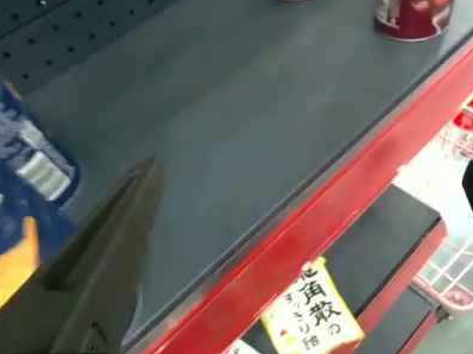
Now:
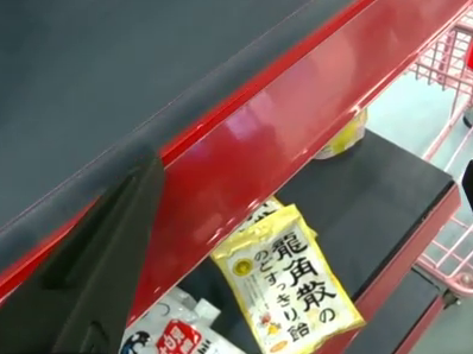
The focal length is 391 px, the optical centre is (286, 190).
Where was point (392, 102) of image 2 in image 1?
hidden
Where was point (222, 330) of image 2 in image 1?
[249, 340]
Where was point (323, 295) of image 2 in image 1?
[331, 312]
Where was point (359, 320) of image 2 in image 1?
[360, 333]
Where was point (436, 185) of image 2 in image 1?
[425, 221]
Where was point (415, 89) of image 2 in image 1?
hidden
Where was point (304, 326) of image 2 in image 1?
[315, 337]
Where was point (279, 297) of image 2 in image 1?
[295, 313]
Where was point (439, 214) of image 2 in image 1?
[427, 245]
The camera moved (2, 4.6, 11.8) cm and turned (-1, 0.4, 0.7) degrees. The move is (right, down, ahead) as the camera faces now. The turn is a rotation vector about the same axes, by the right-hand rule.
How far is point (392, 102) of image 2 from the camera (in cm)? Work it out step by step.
In image 1: hidden, so can't triangulate
Estimated depth ≈ 135.4 cm
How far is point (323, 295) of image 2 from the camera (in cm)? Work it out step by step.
In image 1: (331, 312)
Lens distortion: small
Corrected for the turn = (331, 312) rotated by (1, -0.4, -0.7) degrees = (329, 304)
Disparity in y = 304 - 295 = 9 px, too small to triangulate
Estimated depth ≈ 49.1 cm
